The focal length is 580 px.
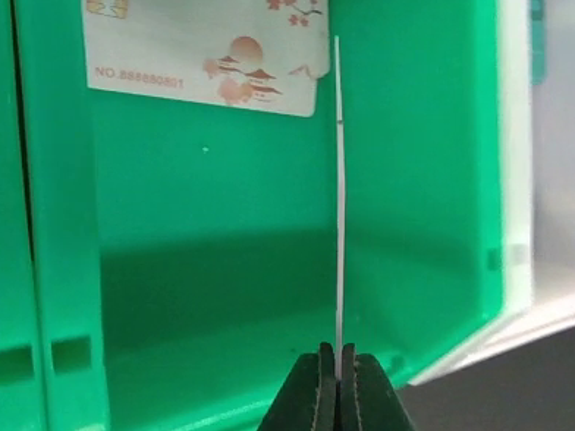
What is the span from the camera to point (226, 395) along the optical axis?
0.546 ft

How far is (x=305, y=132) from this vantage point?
0.212 meters

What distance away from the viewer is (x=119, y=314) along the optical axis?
18.9cm

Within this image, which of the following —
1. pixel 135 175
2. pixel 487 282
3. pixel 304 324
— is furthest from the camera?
pixel 304 324

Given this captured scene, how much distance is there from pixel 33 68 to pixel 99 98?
7.8 centimetres

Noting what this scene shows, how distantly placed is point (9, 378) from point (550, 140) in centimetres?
24.6

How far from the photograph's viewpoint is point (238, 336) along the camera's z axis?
0.666 feet

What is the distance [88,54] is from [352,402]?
0.457ft

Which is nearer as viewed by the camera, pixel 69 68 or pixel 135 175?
pixel 69 68

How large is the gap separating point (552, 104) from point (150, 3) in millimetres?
189

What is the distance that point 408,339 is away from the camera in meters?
0.190

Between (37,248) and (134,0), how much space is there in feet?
0.329

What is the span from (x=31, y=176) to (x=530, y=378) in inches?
10.82

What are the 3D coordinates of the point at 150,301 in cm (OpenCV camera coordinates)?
(-4.4, 2.8, 19.3)

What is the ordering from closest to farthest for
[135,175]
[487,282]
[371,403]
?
[371,403] < [487,282] < [135,175]

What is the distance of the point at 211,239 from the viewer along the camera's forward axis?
0.201 meters

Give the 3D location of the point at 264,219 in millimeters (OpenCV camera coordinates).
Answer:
(-8, 1, 209)

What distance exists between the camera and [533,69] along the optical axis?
0.258 m

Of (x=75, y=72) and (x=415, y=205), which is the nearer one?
(x=75, y=72)

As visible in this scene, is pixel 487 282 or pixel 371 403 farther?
pixel 487 282

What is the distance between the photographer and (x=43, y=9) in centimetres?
10.1

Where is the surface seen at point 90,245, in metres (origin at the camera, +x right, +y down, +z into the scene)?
(-0.036, 0.005, 0.109)

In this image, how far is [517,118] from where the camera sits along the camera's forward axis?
6.21 inches
